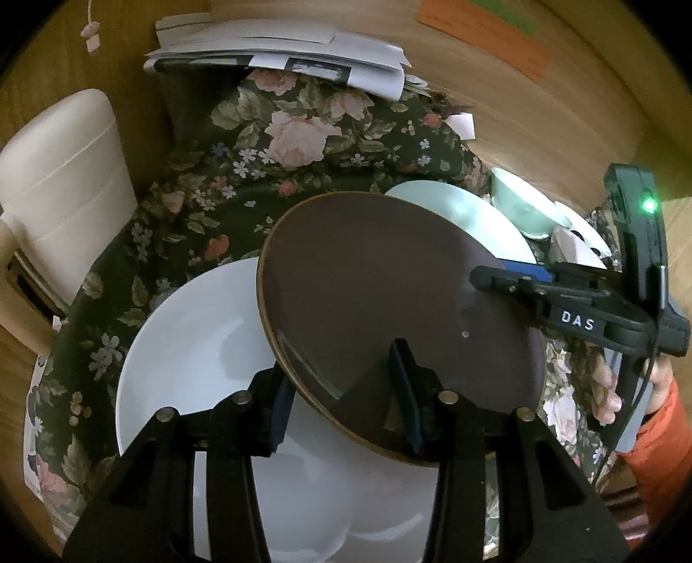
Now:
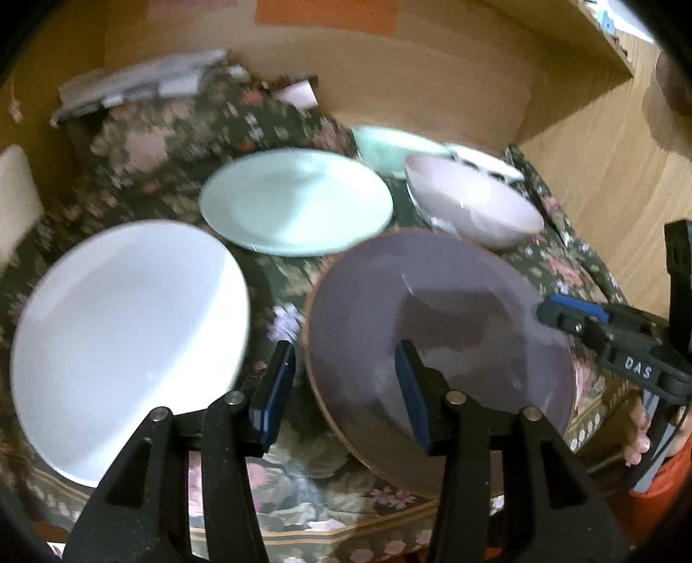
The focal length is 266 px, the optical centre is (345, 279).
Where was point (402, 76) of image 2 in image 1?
[537, 126]
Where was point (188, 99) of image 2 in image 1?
[369, 98]
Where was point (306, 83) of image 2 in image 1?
[469, 113]
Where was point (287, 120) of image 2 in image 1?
[453, 152]
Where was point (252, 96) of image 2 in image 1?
[431, 118]
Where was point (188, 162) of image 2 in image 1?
[341, 169]
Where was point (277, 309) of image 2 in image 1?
hidden
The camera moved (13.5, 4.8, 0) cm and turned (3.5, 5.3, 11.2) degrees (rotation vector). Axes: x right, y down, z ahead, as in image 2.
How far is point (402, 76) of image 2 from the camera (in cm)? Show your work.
Same point in image 1: (537, 126)
Lens distortion: too large to triangulate
Estimated depth ≈ 32.8 cm
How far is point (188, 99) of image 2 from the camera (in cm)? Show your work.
Same point in image 1: (369, 98)
Lens distortion: too large to triangulate
Estimated depth ≈ 19.2 cm
